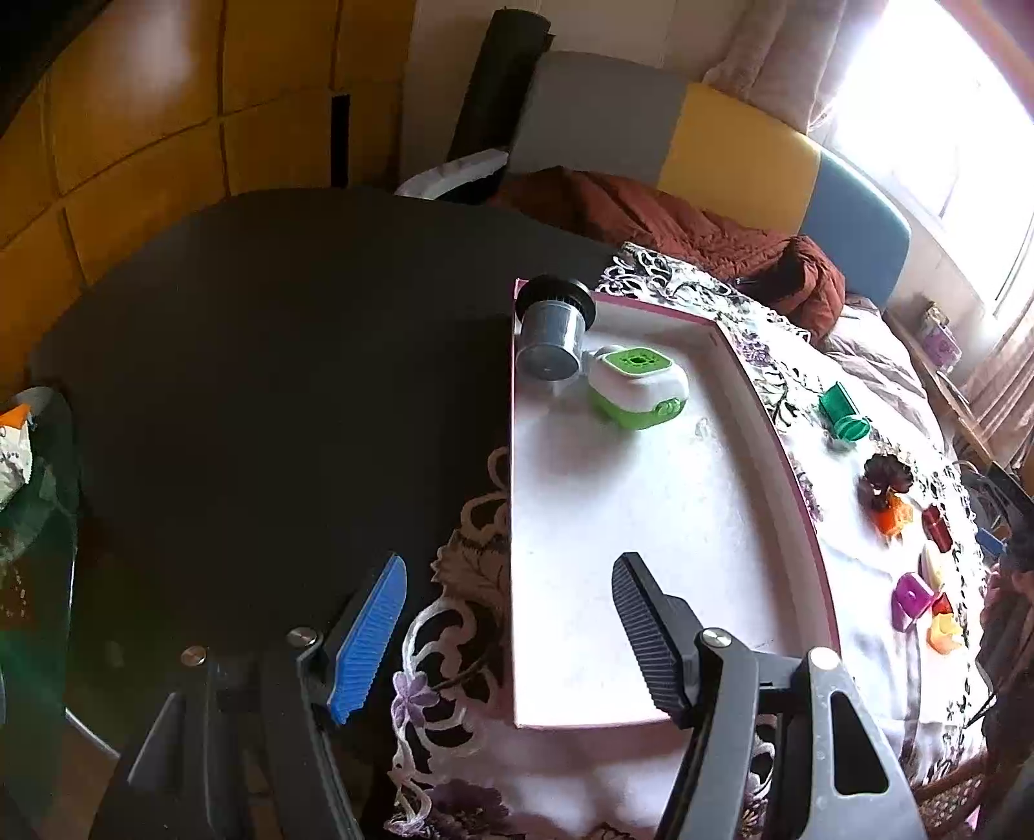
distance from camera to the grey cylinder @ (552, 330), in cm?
The range from the camera to the grey cylinder @ (552, 330) is 23.3 cm.

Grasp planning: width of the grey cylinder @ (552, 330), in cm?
The span of the grey cylinder @ (552, 330) from edge to edge is 4.2 cm.

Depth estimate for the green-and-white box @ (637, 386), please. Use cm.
The distance between the lens and the green-and-white box @ (637, 386) is 20.7 cm.

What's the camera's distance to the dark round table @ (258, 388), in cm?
From the lens, the dark round table @ (258, 388) is about 22.6 cm away.

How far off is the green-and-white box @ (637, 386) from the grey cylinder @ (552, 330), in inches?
Going straight from the grey cylinder @ (552, 330) to the green-and-white box @ (637, 386) covers 2.5 in.

